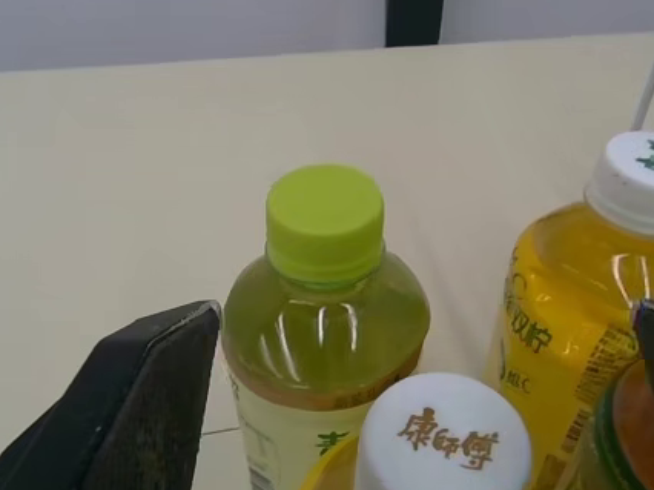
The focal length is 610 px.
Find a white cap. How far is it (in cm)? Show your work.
Location: (444, 452)
Edges: (358, 459), (526, 481)
Span in the image = sqrt((526 - 358)**2 + (481 - 459)**2) = 169 px
True span ~ 2.8 cm
Distance = focal length * true span / span in the image = 610 * 2.8 / 169 = 10.1 cm
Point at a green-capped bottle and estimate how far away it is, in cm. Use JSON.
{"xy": [324, 314], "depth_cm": 15.6}
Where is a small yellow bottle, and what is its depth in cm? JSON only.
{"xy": [608, 252], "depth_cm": 17.6}
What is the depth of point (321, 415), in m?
0.16
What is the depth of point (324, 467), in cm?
12.0
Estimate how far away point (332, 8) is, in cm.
70.0
